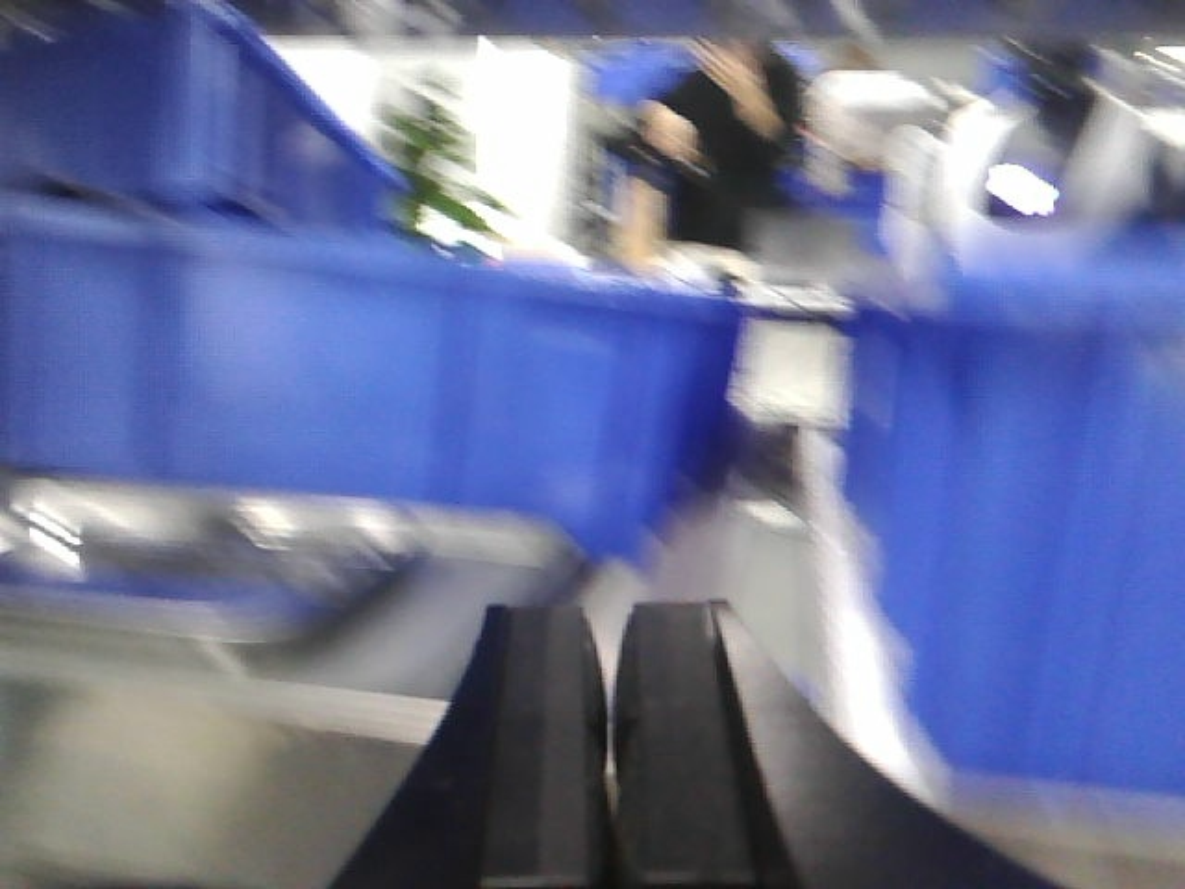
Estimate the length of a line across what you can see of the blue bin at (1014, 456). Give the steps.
True span ≈ 15.6 cm
Opposite edges: (1014, 267), (1014, 775)
Apparent span = 775 - 267 = 508 px
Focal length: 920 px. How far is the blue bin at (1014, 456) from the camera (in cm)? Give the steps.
Depth = focal length * true span / apparent span = 920 * 15.6 / 508 = 28.3 cm
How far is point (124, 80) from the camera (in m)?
0.80
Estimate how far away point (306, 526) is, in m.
0.52
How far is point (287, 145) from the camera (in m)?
0.97
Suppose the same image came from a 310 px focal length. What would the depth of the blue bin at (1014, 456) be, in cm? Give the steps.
Depth = focal length * true span / apparent span = 310 * 15.6 / 508 = 9.5 cm
